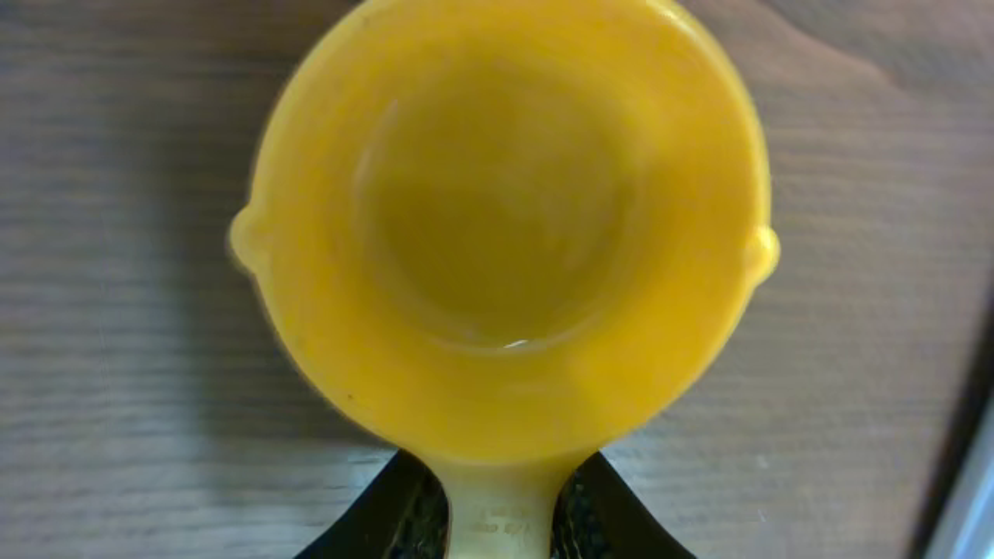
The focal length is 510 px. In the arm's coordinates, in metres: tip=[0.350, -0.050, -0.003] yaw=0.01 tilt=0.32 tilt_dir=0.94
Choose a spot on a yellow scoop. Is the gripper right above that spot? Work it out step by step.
Yellow scoop: pixel (505, 241)
Where the gripper would land: (495, 458)
Gap right in the image ≈ 0.002 m
Gap up in the image ≈ 0.041 m
Image right, in the arm's axes = (cos(yaw), sin(yaw)) = (cos(0.01), sin(0.01)) = (1.000, 0.010)
Image up, in the arm's axes = (-sin(yaw), cos(yaw)) = (-0.010, 1.000)
Move = gap right × image right + gap up × image up = 0.002 × (1.000, 0.010) + 0.041 × (-0.010, 1.000) = (0.002, 0.041) m
Goal = tip + move = (0.350, -0.050) + (0.002, 0.041) = (0.352, -0.009) m
Length of the move = √(0.002² + 0.041²) = 0.041 m
Lined up (within 0.02 m)? 0.041 ≥ 0.02, so no
